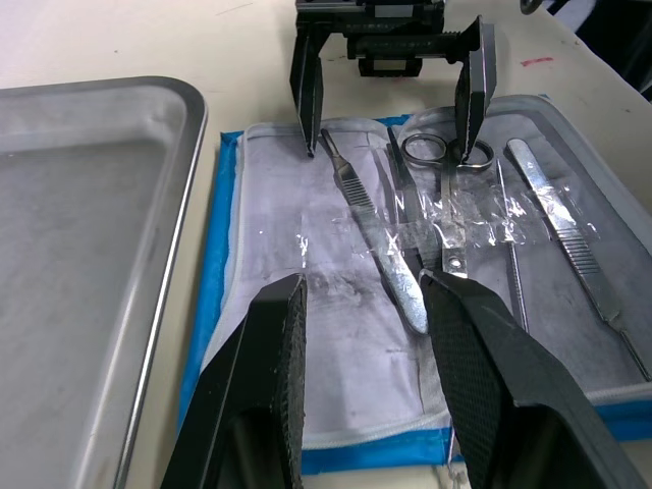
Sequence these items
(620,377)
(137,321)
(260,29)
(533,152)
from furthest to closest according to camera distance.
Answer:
1. (260,29)
2. (533,152)
3. (137,321)
4. (620,377)

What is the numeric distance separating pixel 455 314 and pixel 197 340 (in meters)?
0.106

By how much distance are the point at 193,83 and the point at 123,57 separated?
0.089 metres

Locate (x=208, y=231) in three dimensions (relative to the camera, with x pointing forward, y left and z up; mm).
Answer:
(183, 54, 5)

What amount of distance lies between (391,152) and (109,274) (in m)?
0.149

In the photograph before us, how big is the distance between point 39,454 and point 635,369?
0.689ft

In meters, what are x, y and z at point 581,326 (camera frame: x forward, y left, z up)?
(0.143, -0.092, -0.030)

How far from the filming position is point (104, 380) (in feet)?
0.510

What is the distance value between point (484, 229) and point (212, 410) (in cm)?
14.4

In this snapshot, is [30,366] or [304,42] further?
[304,42]

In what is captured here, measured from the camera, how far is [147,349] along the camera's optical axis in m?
0.147

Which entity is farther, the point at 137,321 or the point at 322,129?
the point at 322,129

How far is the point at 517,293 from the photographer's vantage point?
15.3 cm

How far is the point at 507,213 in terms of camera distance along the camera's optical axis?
0.577ft

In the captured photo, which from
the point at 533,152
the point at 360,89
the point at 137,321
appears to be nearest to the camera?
the point at 137,321

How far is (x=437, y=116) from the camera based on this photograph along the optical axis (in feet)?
0.711

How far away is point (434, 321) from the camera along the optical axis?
96 mm

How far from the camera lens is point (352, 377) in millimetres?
142

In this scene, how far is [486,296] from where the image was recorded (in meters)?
0.077

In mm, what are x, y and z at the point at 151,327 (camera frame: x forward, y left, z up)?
(151, 67, -32)

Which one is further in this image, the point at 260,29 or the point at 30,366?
the point at 260,29

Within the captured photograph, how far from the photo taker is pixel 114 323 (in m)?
0.170

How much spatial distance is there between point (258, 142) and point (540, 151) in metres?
0.146
